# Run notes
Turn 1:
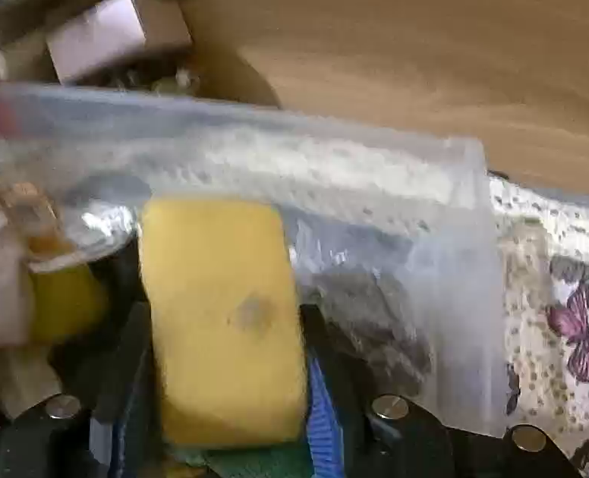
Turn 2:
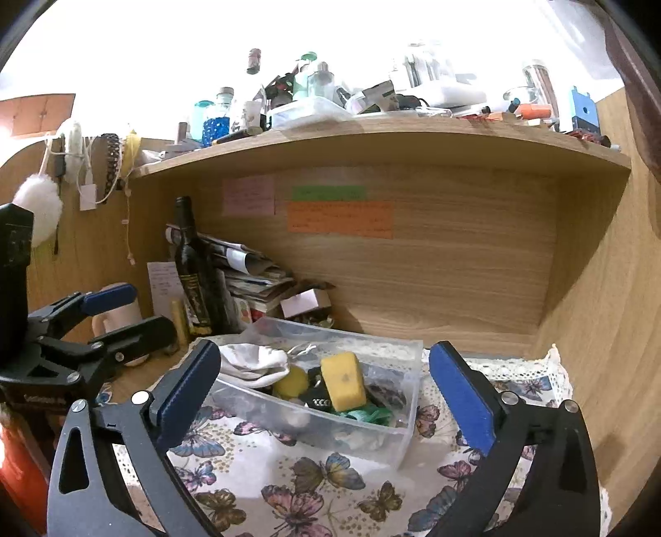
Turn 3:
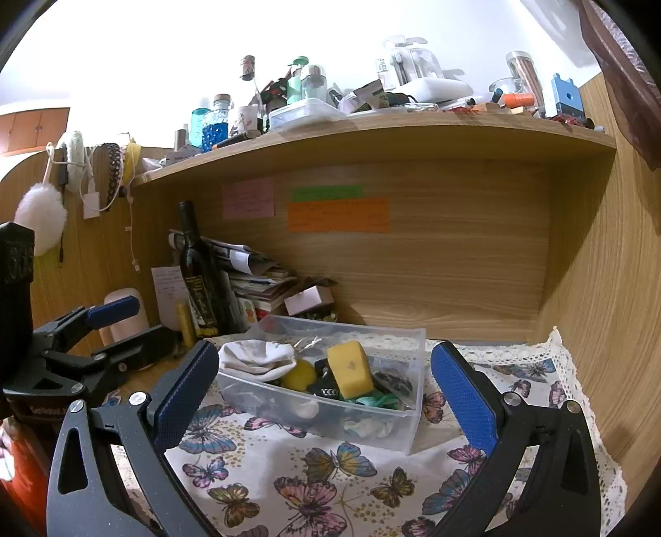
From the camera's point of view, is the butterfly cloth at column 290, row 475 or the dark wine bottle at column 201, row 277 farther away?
The dark wine bottle
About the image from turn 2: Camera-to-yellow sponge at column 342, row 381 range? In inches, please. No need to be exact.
About 9 inches
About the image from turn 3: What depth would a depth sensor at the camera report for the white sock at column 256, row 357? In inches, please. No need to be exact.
About 11 inches
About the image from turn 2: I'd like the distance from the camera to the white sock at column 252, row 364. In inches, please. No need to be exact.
About 11 inches
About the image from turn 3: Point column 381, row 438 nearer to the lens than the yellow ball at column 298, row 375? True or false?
True
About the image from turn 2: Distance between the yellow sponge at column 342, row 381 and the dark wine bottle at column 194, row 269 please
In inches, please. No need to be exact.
About 12 inches
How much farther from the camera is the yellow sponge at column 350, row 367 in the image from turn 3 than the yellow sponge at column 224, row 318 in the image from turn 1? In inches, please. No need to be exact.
6 inches
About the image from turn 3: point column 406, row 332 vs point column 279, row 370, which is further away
Point column 406, row 332
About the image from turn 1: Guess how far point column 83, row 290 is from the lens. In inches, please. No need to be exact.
About 6 inches
